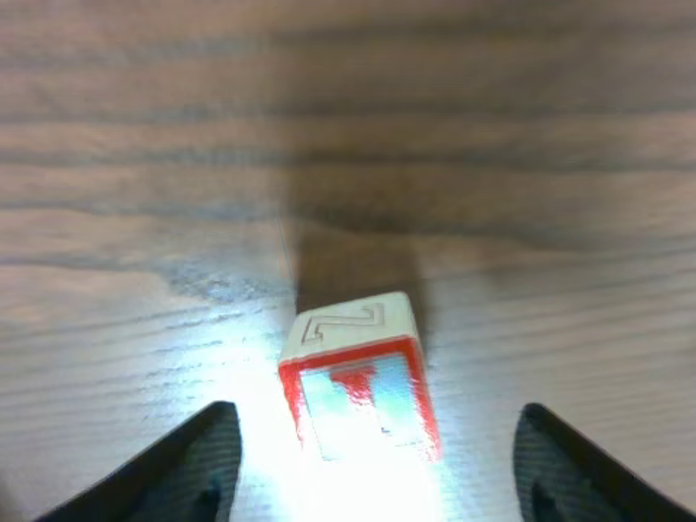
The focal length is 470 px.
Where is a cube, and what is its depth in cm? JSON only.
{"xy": [351, 360], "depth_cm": 9.6}
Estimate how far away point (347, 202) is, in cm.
11.9
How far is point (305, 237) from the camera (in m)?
0.12
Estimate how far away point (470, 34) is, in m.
0.11
